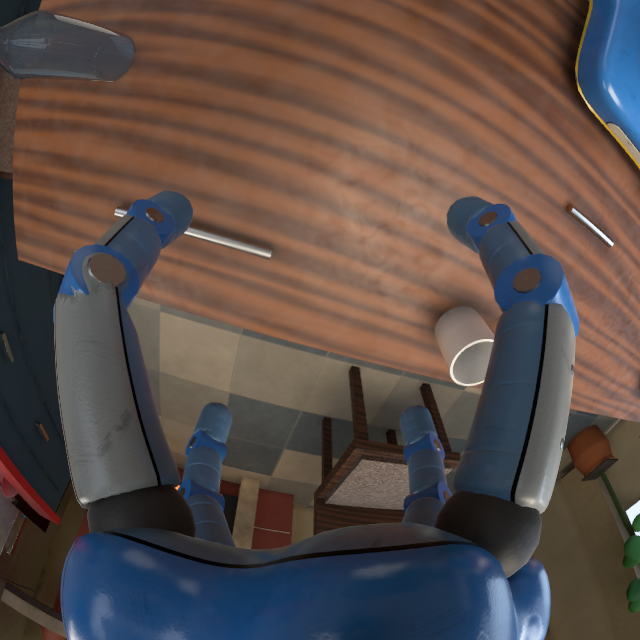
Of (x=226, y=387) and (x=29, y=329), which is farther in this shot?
(x=226, y=387)

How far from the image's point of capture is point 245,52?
0.268 meters

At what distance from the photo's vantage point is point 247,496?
2075 millimetres

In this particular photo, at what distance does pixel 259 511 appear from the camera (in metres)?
2.145

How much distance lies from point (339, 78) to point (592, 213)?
0.426 meters

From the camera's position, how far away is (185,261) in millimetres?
415

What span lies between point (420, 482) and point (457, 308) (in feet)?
1.210

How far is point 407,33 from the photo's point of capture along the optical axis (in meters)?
0.252

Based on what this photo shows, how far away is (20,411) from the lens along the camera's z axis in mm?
902

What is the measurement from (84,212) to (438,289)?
0.538m

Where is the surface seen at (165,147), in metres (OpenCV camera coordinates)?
(-0.194, -0.216, 0.328)

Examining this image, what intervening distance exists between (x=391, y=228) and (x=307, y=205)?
0.110 meters

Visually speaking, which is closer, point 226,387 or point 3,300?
point 3,300

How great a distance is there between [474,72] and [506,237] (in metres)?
0.367

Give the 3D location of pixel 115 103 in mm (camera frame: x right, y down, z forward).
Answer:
(-265, -281, 286)

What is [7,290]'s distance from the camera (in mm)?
751

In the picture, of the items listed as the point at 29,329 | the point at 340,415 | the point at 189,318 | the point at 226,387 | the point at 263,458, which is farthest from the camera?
the point at 263,458

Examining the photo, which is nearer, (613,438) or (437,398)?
(437,398)

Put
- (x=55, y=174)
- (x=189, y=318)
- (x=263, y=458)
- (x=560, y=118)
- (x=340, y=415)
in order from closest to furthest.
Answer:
1. (x=560, y=118)
2. (x=55, y=174)
3. (x=189, y=318)
4. (x=340, y=415)
5. (x=263, y=458)

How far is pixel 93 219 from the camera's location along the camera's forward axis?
0.373 metres

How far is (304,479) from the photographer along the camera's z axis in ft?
7.249

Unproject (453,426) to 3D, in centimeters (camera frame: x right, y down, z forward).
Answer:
(86.3, 68.8, 186.2)

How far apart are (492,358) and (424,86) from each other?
37.3 cm
